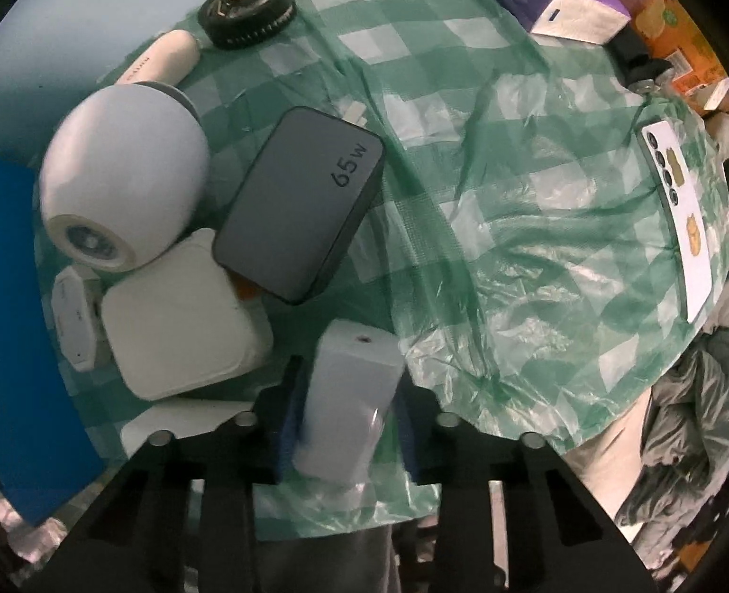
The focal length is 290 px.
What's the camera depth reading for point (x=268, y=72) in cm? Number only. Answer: 12.4
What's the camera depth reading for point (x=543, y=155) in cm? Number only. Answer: 13.0
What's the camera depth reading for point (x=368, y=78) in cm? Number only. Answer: 12.6
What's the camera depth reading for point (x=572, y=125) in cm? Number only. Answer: 12.6
